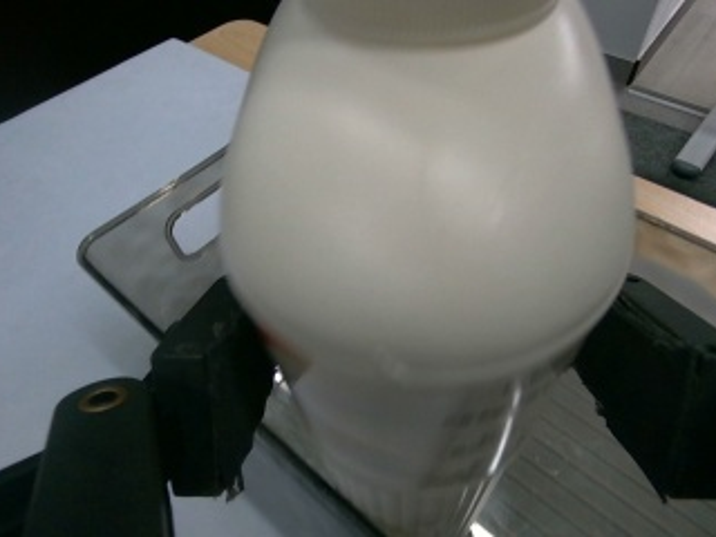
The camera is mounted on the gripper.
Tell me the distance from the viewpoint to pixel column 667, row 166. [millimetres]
1177mm

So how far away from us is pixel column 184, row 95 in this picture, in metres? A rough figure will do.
0.40m

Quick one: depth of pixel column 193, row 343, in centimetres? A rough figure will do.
7cm

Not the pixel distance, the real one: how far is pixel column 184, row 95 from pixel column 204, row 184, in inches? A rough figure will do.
8in

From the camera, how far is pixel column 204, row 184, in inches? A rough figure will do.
9in

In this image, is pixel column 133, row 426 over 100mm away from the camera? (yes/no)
no

